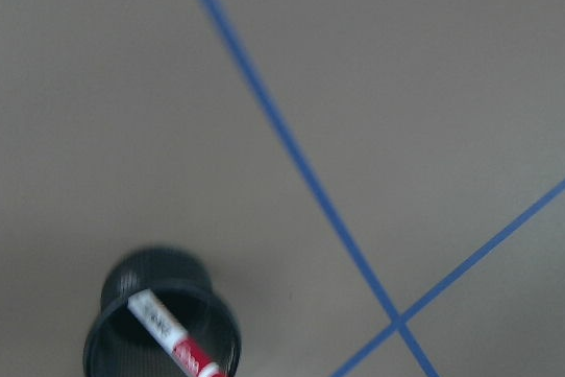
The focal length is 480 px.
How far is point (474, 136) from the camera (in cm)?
42.7
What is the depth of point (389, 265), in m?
0.439
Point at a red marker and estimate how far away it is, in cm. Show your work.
Pixel: (169, 333)
Edges: (179, 365), (199, 347)
Size in pixels = √((199 - 179)² + (365 - 347)²) = 27 px
Actual size ≈ 1.7 cm
Depth = focal length × actual size / size in pixels = 480 × 1.7 / 27 = 30.2 cm
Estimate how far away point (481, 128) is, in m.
0.427
